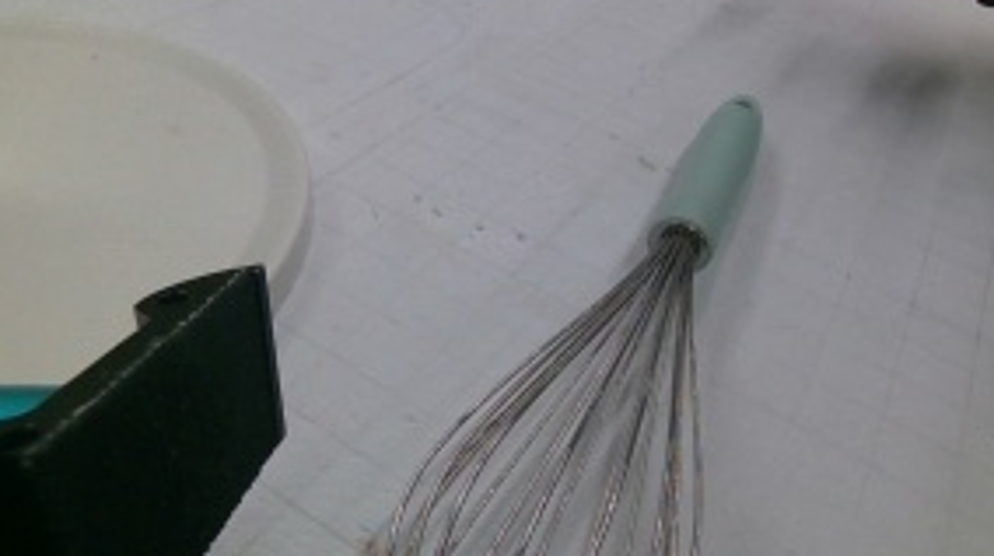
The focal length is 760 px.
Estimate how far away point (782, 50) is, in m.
0.420
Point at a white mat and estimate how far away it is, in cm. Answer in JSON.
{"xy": [519, 47], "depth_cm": 36.9}
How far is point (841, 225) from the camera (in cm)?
29.8
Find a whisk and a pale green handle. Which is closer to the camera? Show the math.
Whisk: pixel (589, 431), depth: about 20.0 cm
Pale green handle: pixel (708, 176), depth: about 26.1 cm
Compare the depths: 20.0 < 26.1
Closer: whisk
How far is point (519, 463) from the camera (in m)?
0.189
